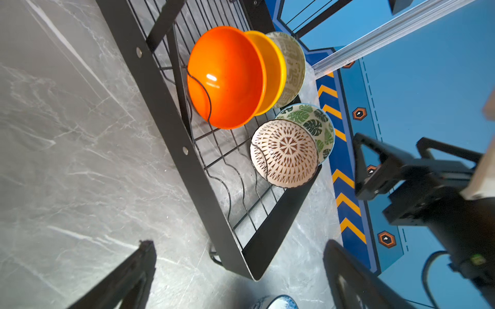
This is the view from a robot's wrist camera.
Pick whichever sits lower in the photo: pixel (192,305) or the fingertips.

pixel (192,305)

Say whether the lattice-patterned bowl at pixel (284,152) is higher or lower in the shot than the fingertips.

higher

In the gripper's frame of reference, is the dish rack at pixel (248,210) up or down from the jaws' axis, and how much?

13.2 centimetres down

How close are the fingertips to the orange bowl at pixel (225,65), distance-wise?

21.1 centimetres

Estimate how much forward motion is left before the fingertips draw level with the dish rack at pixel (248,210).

16.2 centimetres

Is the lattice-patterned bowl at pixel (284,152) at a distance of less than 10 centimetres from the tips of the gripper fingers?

no

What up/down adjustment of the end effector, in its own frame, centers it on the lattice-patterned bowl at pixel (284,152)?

5.4 centimetres down

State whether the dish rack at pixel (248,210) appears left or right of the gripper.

right

